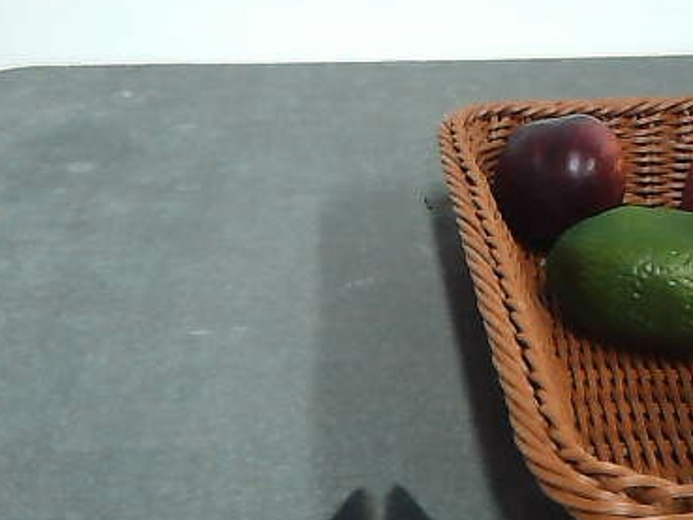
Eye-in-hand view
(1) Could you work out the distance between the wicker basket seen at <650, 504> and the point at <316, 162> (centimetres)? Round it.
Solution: 36 centimetres
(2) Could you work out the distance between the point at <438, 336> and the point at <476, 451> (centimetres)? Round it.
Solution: 7 centimetres
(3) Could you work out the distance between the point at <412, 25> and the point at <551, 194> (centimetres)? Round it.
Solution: 35 centimetres
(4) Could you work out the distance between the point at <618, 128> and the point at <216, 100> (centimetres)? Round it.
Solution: 31 centimetres
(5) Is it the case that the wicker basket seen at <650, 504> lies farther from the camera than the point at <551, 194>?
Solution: nope
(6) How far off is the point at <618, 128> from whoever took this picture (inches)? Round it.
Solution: 17 inches
